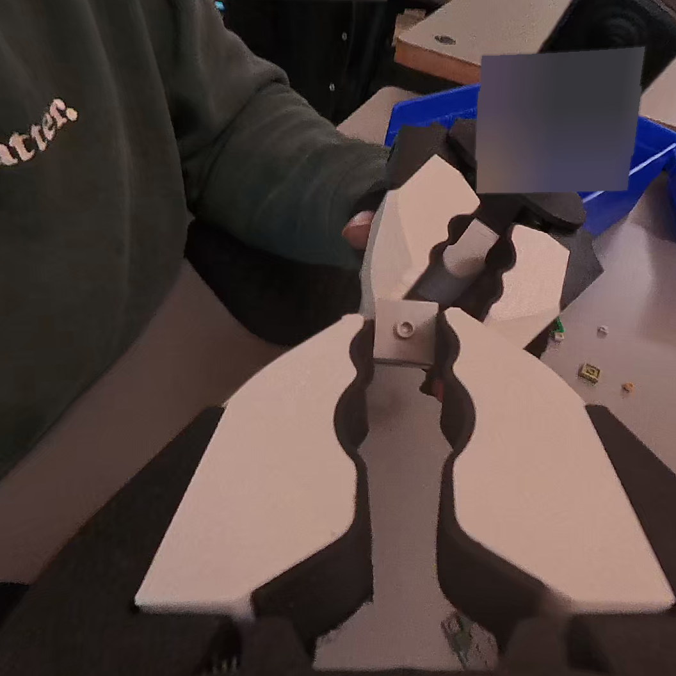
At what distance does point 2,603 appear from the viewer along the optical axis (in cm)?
25.8

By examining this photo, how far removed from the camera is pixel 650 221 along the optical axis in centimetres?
62.2

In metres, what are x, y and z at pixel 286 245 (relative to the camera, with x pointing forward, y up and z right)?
(0.428, 0.074, -0.038)

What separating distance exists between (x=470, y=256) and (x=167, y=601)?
7.50 inches

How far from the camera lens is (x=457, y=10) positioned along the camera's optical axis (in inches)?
38.90

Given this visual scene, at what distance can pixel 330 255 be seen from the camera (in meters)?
0.40

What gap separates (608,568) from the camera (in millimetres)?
62

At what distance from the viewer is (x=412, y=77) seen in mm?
833

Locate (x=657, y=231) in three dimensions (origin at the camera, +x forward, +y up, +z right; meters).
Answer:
(0.605, 0.134, 0.403)

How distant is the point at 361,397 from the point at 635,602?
58 mm

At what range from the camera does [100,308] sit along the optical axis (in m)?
0.35

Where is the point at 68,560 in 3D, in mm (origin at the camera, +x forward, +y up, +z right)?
(72, -29, -35)

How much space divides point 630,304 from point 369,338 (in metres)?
0.48

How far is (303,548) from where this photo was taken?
0.229ft

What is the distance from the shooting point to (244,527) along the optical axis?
2.90 inches
